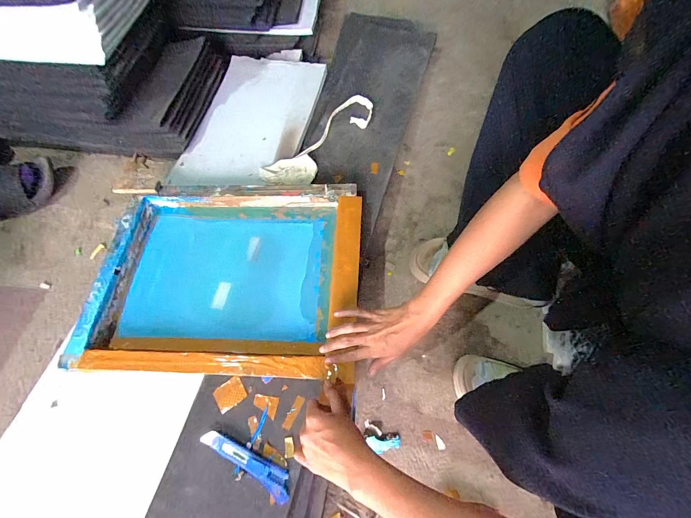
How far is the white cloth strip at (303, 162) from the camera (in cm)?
68.9
